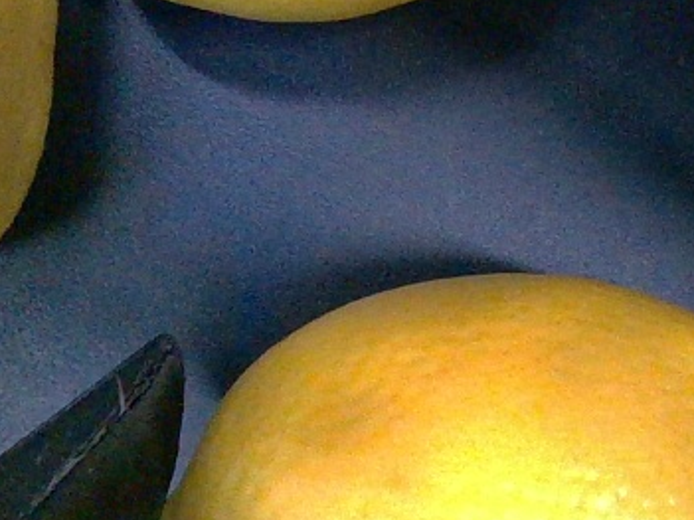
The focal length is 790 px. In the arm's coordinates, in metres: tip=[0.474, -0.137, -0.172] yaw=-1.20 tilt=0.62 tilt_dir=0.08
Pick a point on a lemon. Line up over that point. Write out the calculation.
Lemon: pixel (520, 461)
Going straight down, the gripper lands at: (503, 370)
Error right in the image ≈ -0.006 m (as if seen from straight overhead; perspective puts the point's pixel right of the landing spot)
Error up in the image ≈ -0.005 m
Image right, in the arm's axes = (cos(yaw), sin(yaw)) = (cos(-1.20), sin(-1.20)) = (0.362, -0.932)
Image up, in the arm's axes = (-sin(yaw), cos(yaw)) = (0.932, 0.362)
Move = error right × image right + error up × image up = -0.006 × (0.362, -0.932) + (-0.005) × (0.932, 0.362) = (-0.007, 0.004) m
New position = tip + move = (0.474, -0.137) + (-0.007, 0.004) = (0.467, -0.133) m
Length of the move = √((-0.007)² + 0.004²) = 0.008 m
Lined up before the move (within 0.02 m)? 0.008 < 0.02, so yes
